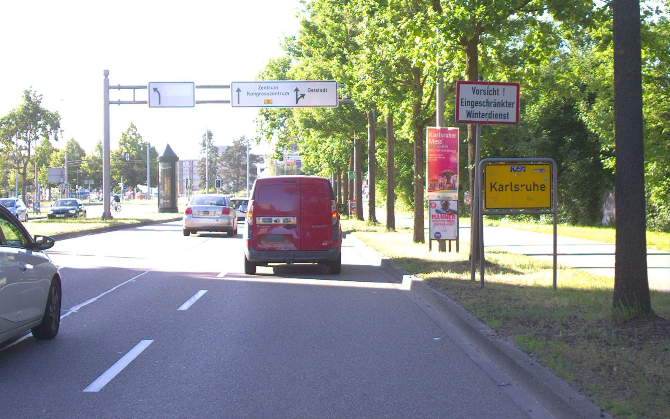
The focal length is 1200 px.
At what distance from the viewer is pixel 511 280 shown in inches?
699

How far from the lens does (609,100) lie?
1695 inches

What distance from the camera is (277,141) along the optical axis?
7973 centimetres

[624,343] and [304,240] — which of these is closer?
[624,343]

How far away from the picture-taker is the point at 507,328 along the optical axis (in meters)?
11.4

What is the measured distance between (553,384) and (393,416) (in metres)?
1.23

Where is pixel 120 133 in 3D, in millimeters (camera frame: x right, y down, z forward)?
(-9888, -3317, 55788)

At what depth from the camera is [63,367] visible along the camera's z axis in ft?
33.0

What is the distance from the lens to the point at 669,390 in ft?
26.4

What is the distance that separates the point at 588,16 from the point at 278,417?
12395 mm

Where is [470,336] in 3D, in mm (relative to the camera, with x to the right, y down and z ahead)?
(1417, 1342, 12280)

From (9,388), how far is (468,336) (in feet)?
16.6

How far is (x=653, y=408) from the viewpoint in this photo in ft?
24.0

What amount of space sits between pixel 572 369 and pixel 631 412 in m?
1.80

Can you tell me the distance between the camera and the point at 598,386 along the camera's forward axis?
8101 mm

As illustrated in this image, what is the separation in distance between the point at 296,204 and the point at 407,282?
238 cm

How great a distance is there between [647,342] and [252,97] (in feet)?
151

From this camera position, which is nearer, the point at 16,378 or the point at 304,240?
the point at 16,378

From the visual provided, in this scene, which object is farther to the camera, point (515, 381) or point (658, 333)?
point (658, 333)

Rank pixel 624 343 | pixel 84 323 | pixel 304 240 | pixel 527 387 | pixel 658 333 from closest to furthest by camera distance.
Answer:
pixel 527 387
pixel 624 343
pixel 658 333
pixel 84 323
pixel 304 240

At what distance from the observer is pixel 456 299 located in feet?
48.7

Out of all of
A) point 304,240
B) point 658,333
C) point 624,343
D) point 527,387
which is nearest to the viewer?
point 527,387

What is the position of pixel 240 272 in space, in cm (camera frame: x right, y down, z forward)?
(-168, 122, 2180)
